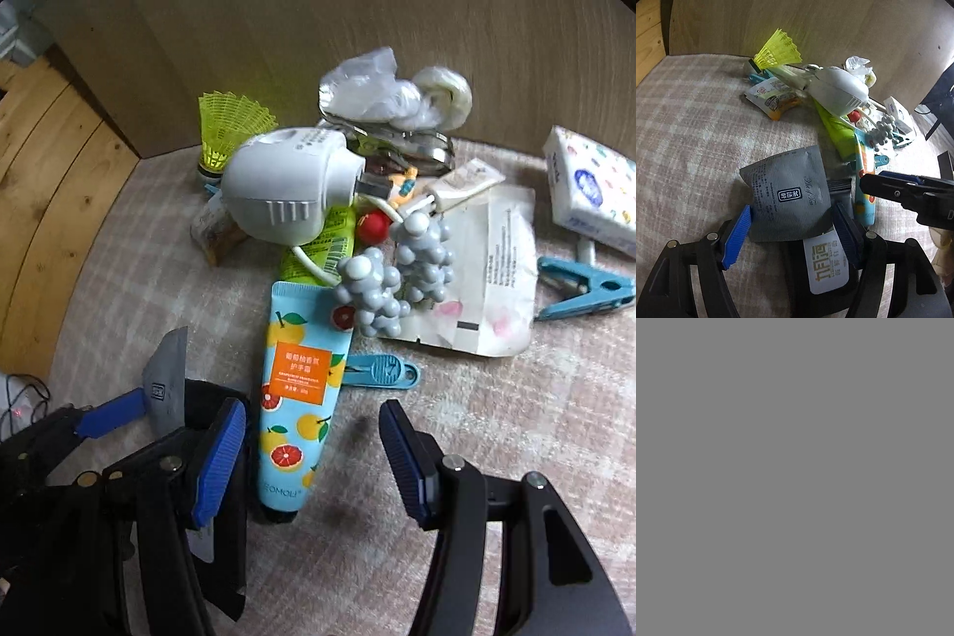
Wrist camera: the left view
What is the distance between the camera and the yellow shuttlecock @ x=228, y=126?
Roughly 19.1 centimetres.

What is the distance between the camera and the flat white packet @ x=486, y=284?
Roughly 11.9 centimetres.

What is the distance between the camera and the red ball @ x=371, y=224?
Roughly 14.2 centimetres.

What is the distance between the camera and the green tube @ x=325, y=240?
Roughly 14.7 centimetres.

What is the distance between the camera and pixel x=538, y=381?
Roughly 10.8 centimetres.

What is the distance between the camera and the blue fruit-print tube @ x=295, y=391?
Roughly 12.2 centimetres.

